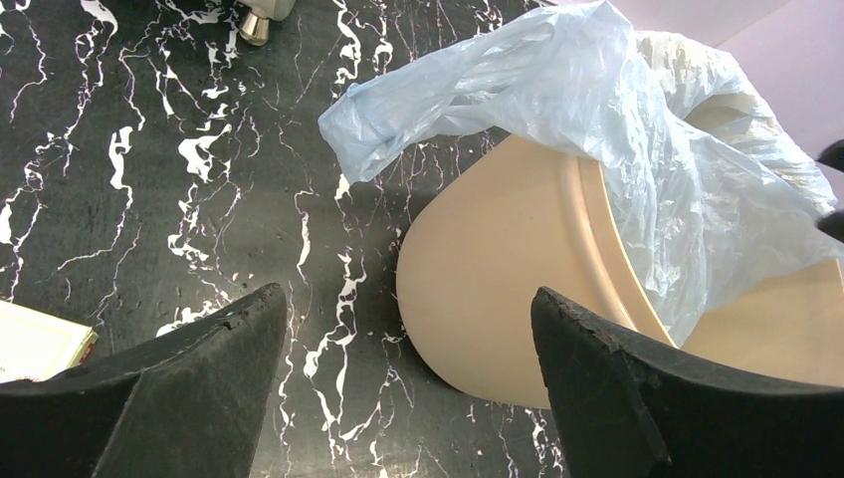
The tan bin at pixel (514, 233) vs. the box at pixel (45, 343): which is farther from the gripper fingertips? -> the box
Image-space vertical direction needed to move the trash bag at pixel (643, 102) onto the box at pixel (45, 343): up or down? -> down
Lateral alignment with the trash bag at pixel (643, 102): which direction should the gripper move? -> right
